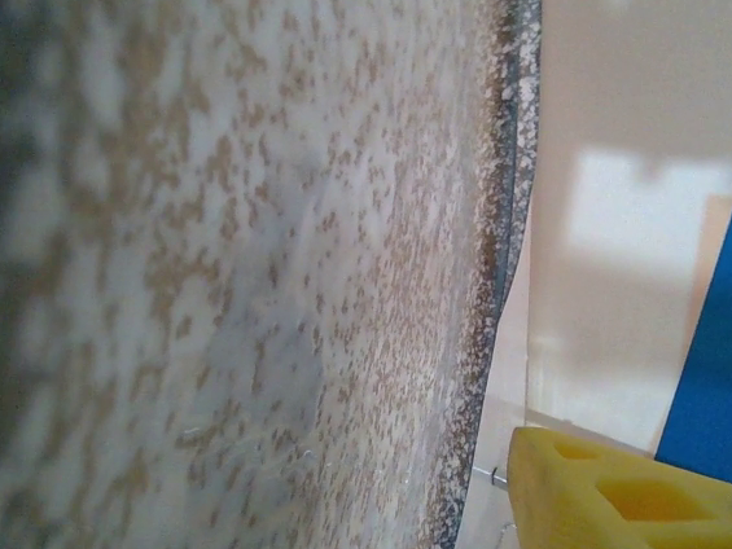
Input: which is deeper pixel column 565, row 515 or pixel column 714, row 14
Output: pixel column 714, row 14
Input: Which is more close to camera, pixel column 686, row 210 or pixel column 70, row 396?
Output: pixel column 70, row 396
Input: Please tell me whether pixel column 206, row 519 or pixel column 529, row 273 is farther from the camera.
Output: pixel column 529, row 273
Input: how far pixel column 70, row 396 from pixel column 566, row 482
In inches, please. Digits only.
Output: 2.4
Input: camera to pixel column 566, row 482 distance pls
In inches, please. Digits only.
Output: 2.8
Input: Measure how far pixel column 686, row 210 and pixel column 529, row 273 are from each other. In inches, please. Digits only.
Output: 4.9
